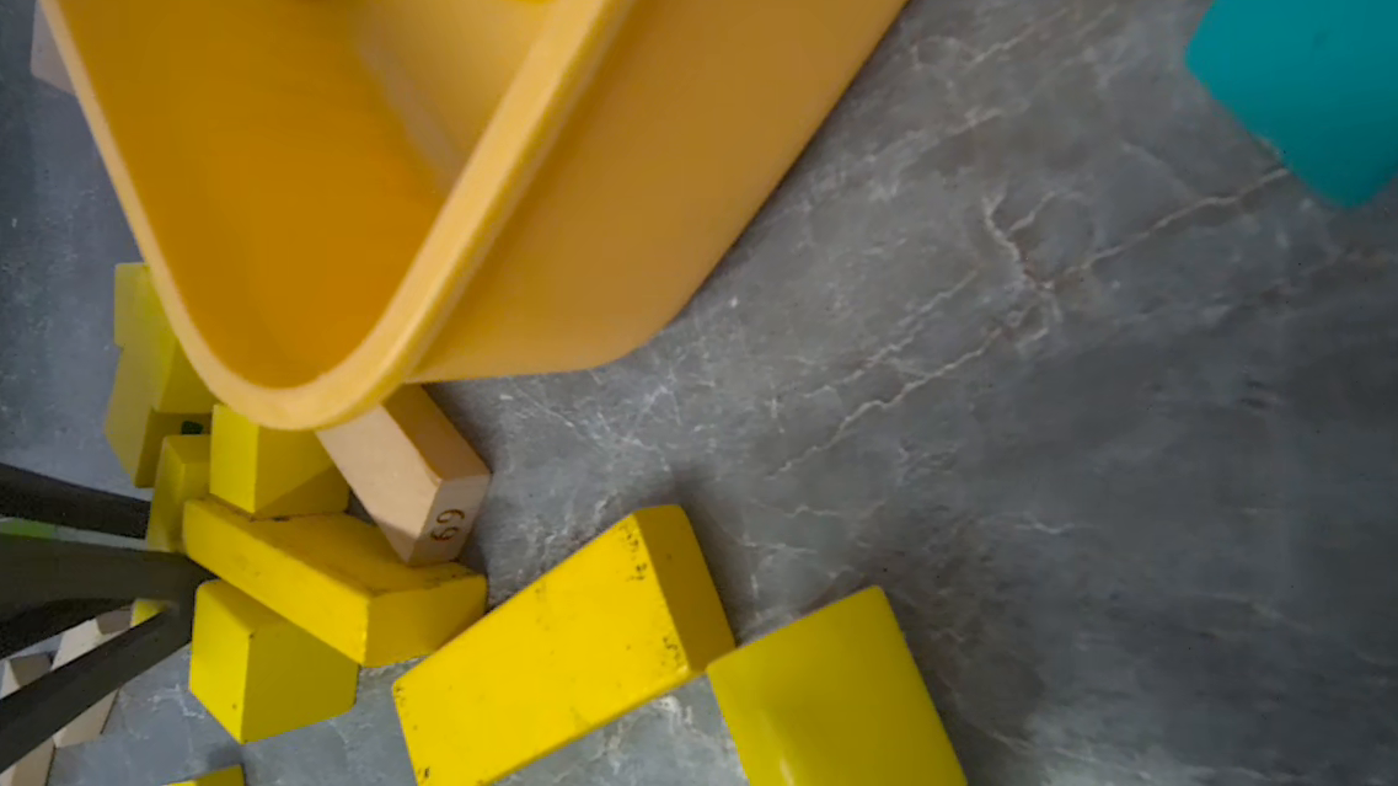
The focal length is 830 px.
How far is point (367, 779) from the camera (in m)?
0.230
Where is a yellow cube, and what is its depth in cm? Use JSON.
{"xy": [829, 712], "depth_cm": 11.6}
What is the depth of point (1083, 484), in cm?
12.0
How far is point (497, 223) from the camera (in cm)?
9.3
